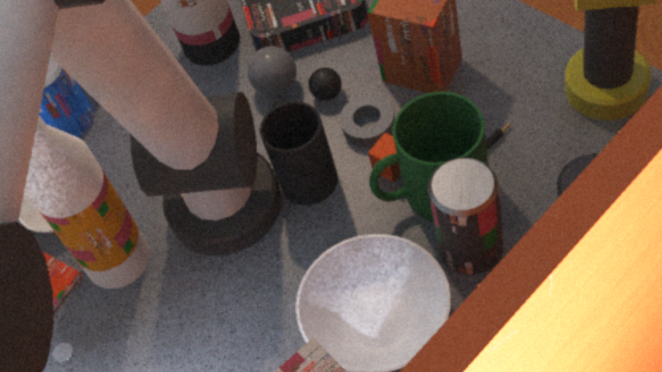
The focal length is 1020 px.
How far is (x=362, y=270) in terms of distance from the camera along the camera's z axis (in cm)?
106.2

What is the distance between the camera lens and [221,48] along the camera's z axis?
1261 millimetres

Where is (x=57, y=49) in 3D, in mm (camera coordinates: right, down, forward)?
(-201, -100, 735)

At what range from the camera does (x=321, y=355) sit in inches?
32.59

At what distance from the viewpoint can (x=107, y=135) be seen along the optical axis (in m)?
1.24

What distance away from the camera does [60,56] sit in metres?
0.75

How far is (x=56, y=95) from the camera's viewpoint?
1.18m

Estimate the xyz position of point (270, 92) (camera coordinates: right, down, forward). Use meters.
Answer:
(-0.071, -0.111, 1.200)

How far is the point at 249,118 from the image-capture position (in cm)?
106.9

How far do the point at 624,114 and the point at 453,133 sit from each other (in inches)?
7.33

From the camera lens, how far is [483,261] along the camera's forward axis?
3.377 ft

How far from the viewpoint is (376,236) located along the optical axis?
1048 mm

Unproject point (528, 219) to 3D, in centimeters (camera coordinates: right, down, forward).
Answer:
(20.6, 3.4, 107.7)
